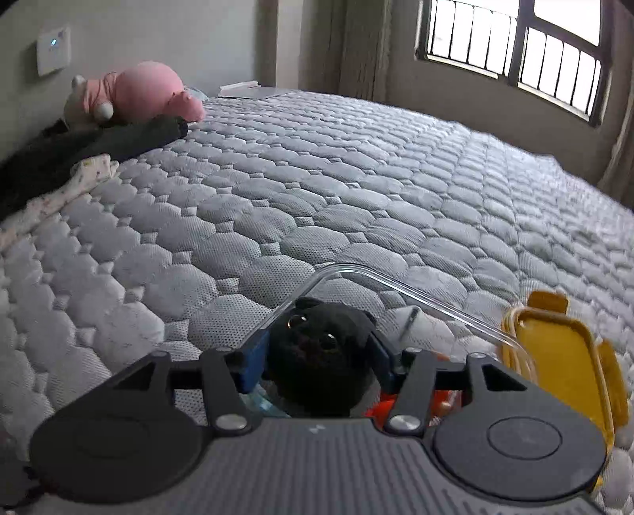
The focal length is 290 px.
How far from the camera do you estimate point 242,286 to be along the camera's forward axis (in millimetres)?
286

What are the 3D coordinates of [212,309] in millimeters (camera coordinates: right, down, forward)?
(-95, 39, 258)

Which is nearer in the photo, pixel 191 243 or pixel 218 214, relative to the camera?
pixel 191 243

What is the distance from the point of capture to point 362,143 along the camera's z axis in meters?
0.635

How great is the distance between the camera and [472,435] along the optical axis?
0.161 ft

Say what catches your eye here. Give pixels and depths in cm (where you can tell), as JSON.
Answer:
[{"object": "wall switch", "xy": [54, 49]}, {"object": "black plush toy", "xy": [317, 356], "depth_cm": 12.7}, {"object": "barred window", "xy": [515, 52]}, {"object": "yellow lid", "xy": [562, 364]}, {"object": "grey quilted mattress", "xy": [356, 190], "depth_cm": 45.0}, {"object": "pink plush toy", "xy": [146, 94], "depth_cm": 63.7}]

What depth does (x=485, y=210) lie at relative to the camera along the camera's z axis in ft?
1.461

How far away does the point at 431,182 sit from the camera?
1.647 feet

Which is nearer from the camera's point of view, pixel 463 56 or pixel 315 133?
pixel 315 133

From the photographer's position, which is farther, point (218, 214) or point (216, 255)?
point (218, 214)

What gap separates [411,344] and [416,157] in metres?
0.499

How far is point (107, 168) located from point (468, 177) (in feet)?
2.456

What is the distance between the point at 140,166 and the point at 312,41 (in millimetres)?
1567

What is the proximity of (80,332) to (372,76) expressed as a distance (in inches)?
81.49

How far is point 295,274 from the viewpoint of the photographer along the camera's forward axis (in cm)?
29.7

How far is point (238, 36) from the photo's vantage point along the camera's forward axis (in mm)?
1097

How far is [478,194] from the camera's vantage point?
0.488m

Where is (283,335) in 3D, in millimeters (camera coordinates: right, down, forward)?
(-15, 32, 134)
